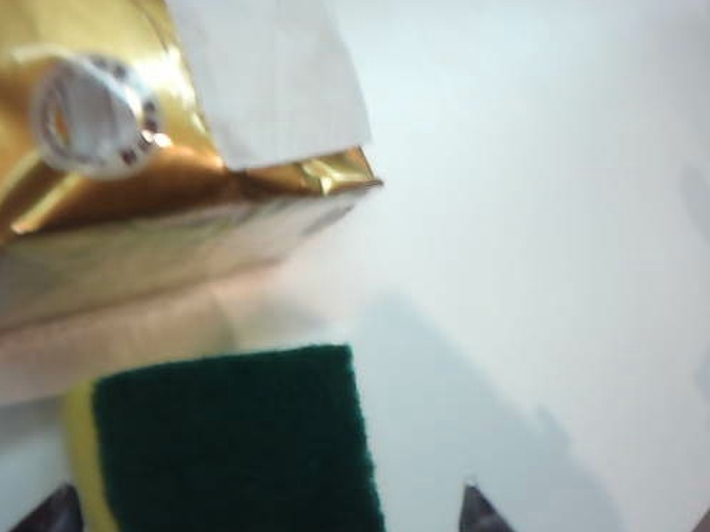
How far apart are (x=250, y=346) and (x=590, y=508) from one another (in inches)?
6.03

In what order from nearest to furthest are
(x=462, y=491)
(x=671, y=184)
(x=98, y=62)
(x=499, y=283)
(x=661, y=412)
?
1. (x=98, y=62)
2. (x=462, y=491)
3. (x=499, y=283)
4. (x=661, y=412)
5. (x=671, y=184)

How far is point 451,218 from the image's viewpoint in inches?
10.59

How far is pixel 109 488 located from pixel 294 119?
91 mm

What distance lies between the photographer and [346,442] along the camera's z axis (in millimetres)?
171

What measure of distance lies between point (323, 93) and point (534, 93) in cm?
20.9

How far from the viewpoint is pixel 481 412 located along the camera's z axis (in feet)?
0.79

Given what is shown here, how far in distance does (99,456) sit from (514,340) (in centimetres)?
17.6

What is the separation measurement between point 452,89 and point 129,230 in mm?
208

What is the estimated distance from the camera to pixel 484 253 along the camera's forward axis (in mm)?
274

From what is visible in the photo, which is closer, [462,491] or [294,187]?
[294,187]

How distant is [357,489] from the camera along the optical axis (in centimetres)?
16.8

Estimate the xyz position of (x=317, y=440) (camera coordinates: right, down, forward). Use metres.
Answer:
(-0.009, 0.044, 0.166)

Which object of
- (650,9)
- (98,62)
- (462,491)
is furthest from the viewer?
(650,9)

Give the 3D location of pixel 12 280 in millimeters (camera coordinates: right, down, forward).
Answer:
(-67, 3, 126)

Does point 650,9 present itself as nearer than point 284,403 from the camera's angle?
No

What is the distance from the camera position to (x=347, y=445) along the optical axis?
6.72 inches

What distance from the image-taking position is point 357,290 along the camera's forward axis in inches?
8.88

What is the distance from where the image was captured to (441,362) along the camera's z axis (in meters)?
0.24

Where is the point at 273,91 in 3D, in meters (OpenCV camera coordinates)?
(-0.019, -0.041, 0.152)

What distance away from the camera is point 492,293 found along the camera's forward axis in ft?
0.88

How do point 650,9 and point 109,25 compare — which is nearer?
point 109,25

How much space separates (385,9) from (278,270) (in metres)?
0.15
